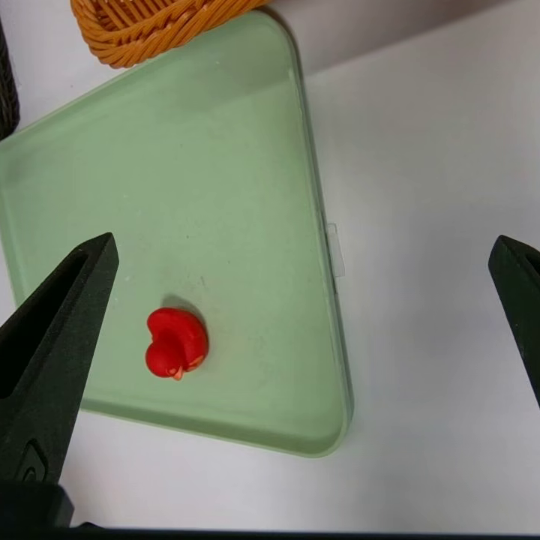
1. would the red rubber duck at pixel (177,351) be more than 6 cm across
No
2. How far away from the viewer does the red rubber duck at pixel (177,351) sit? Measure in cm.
Roughly 33.4 cm from the viewpoint.
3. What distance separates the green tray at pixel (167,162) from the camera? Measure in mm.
Depth: 347 mm.
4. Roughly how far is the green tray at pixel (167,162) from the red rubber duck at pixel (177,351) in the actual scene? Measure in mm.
It comes to 133 mm.
